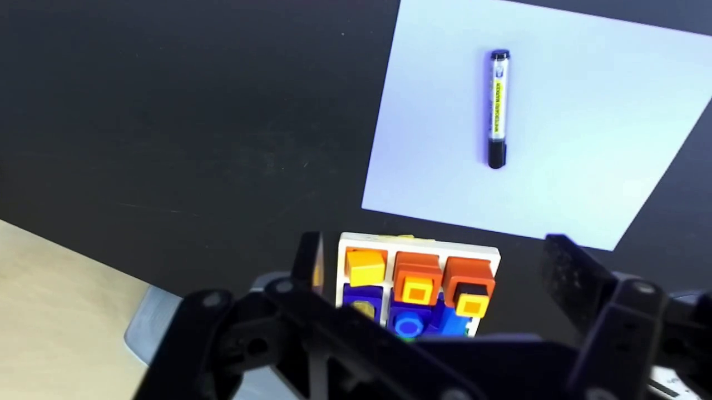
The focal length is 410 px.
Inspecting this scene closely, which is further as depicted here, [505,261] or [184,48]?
[505,261]

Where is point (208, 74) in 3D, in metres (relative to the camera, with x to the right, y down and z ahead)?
(-0.165, -0.141, 0.448)

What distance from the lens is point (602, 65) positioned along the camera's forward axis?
405mm

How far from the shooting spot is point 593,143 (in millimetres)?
450

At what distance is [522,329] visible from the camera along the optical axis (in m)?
0.621

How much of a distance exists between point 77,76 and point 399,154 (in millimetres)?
377

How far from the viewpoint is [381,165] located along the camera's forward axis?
490 mm

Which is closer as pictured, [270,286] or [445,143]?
[270,286]

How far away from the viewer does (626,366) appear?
3.11 inches

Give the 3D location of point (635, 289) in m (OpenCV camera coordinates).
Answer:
(0.078, 0.025, 0.115)

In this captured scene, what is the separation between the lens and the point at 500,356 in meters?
0.091

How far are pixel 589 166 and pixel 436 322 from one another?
0.891ft

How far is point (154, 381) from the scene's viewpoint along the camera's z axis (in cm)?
8.0

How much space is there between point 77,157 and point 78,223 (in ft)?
0.379

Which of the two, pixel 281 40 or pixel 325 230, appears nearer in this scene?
pixel 281 40

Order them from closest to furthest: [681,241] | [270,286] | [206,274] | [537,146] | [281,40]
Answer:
[270,286], [281,40], [537,146], [681,241], [206,274]

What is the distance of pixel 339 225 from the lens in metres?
0.547

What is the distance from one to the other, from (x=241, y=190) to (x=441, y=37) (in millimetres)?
304

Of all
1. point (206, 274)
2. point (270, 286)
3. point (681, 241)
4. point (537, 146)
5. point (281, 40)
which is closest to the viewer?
point (270, 286)

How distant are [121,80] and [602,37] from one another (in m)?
0.507

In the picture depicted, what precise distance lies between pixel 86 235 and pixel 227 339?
24.33 inches

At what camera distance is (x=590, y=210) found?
0.495m

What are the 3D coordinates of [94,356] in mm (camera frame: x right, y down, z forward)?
(-467, 274, 721)
